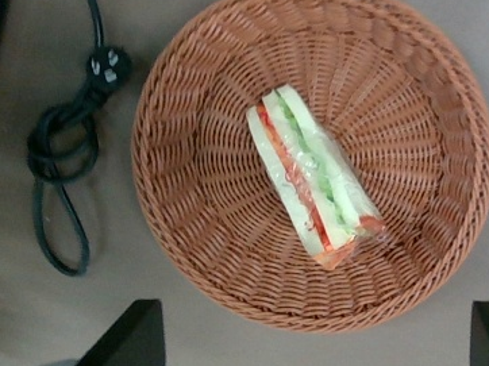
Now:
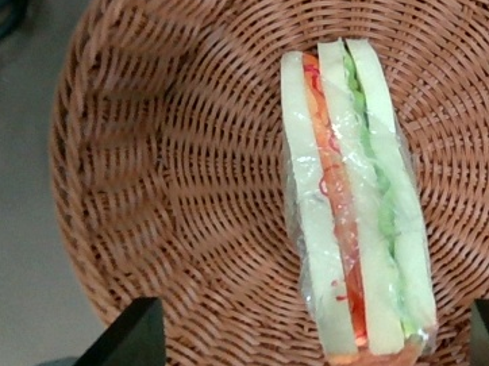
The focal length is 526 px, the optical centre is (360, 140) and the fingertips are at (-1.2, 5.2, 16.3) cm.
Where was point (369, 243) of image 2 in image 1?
[317, 197]
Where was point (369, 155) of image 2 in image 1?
[307, 152]
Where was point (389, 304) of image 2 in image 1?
[335, 223]
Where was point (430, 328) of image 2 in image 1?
[357, 227]
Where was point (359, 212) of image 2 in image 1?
[309, 184]
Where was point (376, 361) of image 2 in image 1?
[336, 252]
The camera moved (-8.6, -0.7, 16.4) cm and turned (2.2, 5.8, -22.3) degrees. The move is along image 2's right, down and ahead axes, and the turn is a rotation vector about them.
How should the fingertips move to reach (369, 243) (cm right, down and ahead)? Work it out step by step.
In image 1: (317, 197)
Lens distortion: small
Corrected for the turn = (317, 197) rotated by (-2.2, -5.8, 22.3) degrees = (241, 187)
Shift in x = 241 − 369 = -128 px
Pixels from centre = 241 − 360 = -119 px
Depth = (focal length × move right − pixels from centre × move ahead) / shift = (526 × (-8.6) − (-119) × 16.4) / (-128) = (-4523.6 − (-1951.6)) / (-128) = -2572 / (-128) = 20.1 cm
Right of the camera = (x − centre x) × depth / focal length = (369 − 360) × 20.1 / 526 = 0.3 cm
Down from the camera = (y − centre y) × depth / focal length = (243 − 140) × 20.1 / 526 = 3.9 cm
From the fingertips = (right, down, depth) − fingertips = (0.3, 3.9, 20.1) − (-1.2, 5.2, 16.3) = (1.5, -1.3, 3.8) cm
Would closing now pinch that exact spot? no
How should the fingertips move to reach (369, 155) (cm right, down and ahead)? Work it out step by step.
In image 1: (307, 152)
Lens distortion: small
Corrected for the turn = (307, 152) rotated by (-2.2, -5.8, 22.3) degrees = (249, 140)
Shift in x = 249 − 369 = -120 px
Pixels from centre = 249 − 360 = -111 px
Depth = (focal length × move right − pixels from centre × move ahead) / shift = (526 × (-8.6) − (-111) × 16.4) / (-120) = (-4523.6 − (-1820.4)) / (-120) = -2703.2 / (-120) = 22.5 cm
Right of the camera = (x − centre x) × depth / focal length = (369 − 360) × 22.5 / 526 = 0.4 cm
Down from the camera = (y − centre y) × depth / focal length = (155 − 140) × 22.5 / 526 = 0.6 cm
From the fingertips = (right, down, depth) − fingertips = (0.4, 0.6, 22.5) − (-1.2, 5.2, 16.3) = (1.6, -4.6, 6.2) cm
Would closing now pinch that exact spot? no
